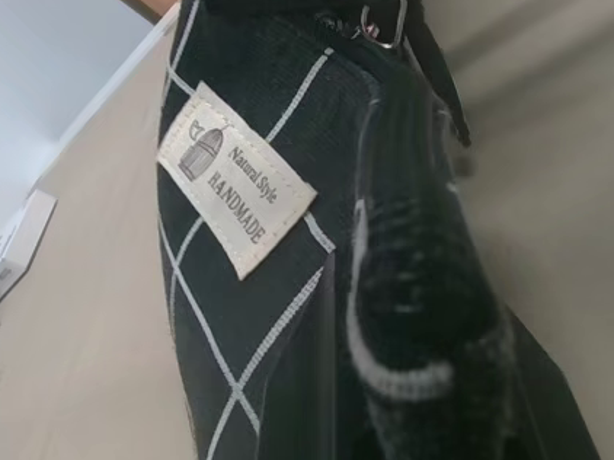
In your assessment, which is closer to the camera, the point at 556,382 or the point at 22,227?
the point at 556,382

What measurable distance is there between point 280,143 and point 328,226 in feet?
0.081

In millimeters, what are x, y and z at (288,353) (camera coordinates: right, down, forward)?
(-2, 15, 73)

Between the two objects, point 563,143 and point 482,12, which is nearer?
point 563,143

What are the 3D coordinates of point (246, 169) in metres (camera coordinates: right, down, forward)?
(-0.013, -0.013, 0.124)

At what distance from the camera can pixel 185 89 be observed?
14.6 centimetres

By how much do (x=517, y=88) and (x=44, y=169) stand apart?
0.748m

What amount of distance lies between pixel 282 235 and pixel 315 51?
0.038 m

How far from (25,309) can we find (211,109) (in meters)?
0.381

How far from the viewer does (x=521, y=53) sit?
0.159 meters

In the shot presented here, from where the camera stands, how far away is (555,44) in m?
0.151

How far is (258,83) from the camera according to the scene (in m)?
0.128

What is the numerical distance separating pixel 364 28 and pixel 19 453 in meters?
0.290

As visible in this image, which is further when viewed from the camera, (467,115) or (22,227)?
(22,227)

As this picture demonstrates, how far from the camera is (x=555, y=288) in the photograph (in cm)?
11.7

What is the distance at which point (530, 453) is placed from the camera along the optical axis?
0.191 feet

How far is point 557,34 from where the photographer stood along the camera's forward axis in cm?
15.2

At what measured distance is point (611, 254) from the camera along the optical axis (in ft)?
0.364

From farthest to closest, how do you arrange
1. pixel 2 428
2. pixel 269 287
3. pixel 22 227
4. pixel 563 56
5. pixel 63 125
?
pixel 63 125 > pixel 22 227 > pixel 2 428 > pixel 563 56 > pixel 269 287

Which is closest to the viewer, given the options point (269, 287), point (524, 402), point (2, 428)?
point (524, 402)

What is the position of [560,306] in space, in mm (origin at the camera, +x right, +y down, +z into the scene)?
(51, 15, 114)

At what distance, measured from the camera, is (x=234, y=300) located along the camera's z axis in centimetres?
11.7

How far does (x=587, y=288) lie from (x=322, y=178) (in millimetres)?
57
